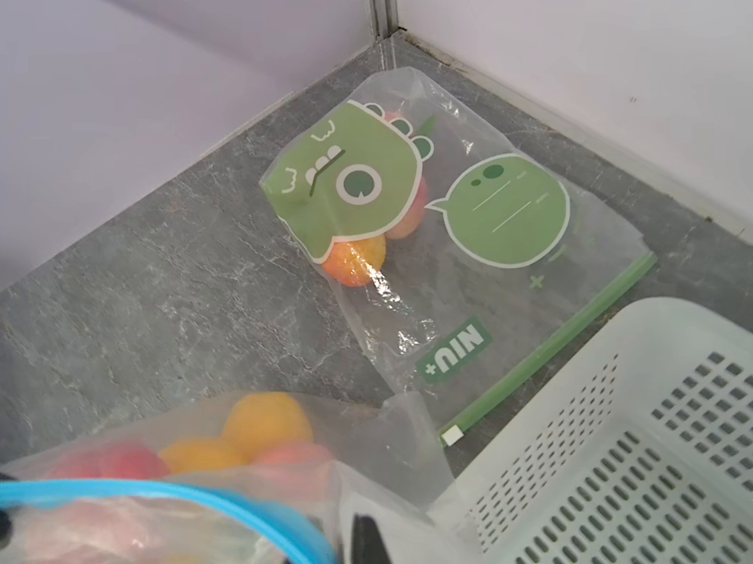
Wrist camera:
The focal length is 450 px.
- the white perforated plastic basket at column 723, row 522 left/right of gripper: right
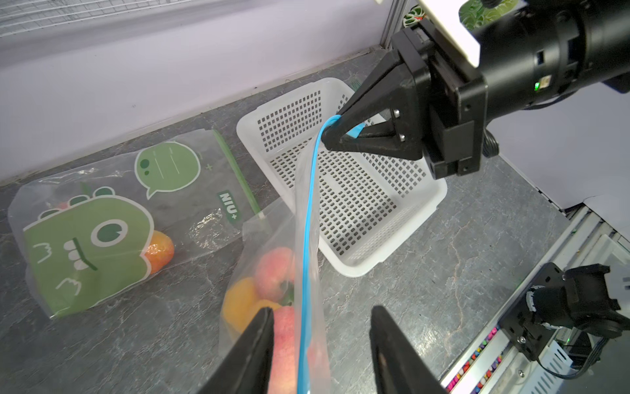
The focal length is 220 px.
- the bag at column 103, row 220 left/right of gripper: left
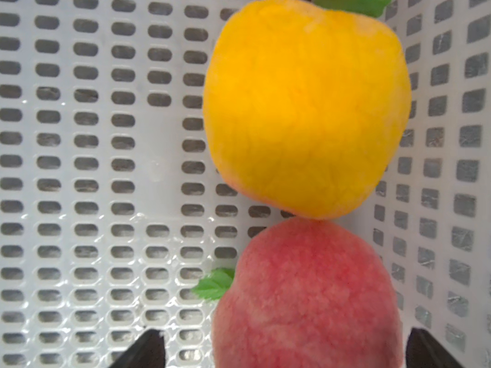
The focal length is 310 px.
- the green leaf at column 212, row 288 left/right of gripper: left
